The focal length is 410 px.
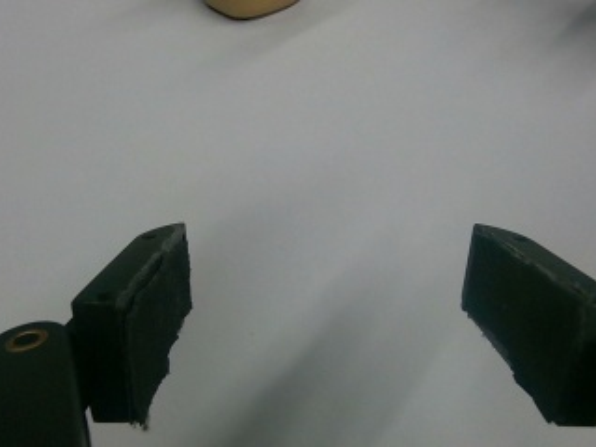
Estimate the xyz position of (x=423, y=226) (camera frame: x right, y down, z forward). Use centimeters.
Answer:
(6.1, 0.1, 19.9)

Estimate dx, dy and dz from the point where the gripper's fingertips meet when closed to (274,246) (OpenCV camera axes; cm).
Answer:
(-1.9, 0.3, 7.0)

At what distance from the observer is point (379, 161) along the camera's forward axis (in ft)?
0.715

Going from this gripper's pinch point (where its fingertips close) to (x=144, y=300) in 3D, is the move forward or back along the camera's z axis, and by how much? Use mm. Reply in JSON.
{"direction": "back", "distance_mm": 40}

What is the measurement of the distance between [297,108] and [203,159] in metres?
0.064

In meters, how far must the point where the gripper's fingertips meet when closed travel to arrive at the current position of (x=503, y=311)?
0.046

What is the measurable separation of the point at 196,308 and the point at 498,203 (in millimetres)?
159

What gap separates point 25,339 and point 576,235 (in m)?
0.233

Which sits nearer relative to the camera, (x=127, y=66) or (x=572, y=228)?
(x=572, y=228)

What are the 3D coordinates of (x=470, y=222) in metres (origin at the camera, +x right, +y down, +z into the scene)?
(0.086, 0.000, 0.202)

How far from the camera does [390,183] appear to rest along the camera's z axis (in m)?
0.211

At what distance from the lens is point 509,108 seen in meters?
0.252

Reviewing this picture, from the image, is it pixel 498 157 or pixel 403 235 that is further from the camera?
pixel 498 157

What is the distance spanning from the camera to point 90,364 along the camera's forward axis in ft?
0.223

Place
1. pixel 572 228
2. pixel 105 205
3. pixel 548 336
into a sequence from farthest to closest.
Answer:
1. pixel 572 228
2. pixel 105 205
3. pixel 548 336

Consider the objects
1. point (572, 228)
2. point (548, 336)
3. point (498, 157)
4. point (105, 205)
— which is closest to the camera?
point (548, 336)

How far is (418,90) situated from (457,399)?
0.179m

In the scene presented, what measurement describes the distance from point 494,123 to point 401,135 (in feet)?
0.201

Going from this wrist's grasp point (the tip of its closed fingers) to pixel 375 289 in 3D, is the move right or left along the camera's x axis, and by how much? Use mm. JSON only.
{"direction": "right", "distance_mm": 26}

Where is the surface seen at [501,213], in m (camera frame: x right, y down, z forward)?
(0.105, -0.005, 0.208)

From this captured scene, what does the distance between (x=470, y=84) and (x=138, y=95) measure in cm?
20.4

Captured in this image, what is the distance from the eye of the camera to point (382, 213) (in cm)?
20.0

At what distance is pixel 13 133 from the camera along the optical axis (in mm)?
203

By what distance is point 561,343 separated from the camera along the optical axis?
7.2 cm

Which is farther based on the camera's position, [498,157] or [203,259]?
[498,157]

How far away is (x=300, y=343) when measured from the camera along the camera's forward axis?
0.162 meters

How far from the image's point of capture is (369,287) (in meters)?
0.178
